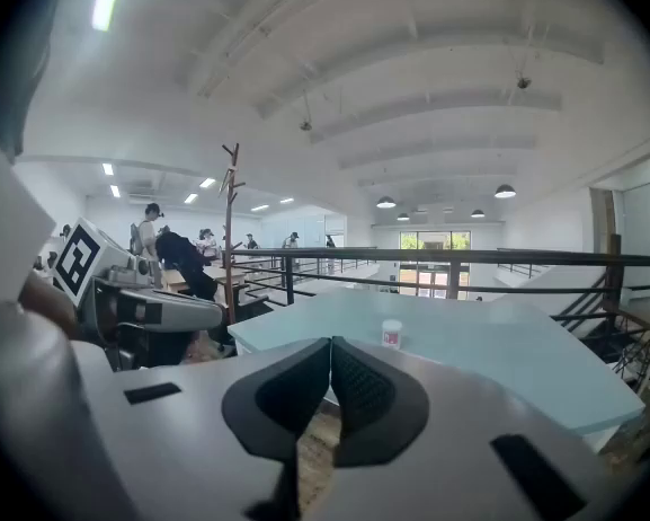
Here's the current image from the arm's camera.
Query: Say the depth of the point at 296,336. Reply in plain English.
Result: That's 0.56 metres.
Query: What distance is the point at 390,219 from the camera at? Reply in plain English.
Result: I'd estimate 6.67 metres.
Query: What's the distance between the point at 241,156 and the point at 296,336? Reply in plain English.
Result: I get 3.79 metres.
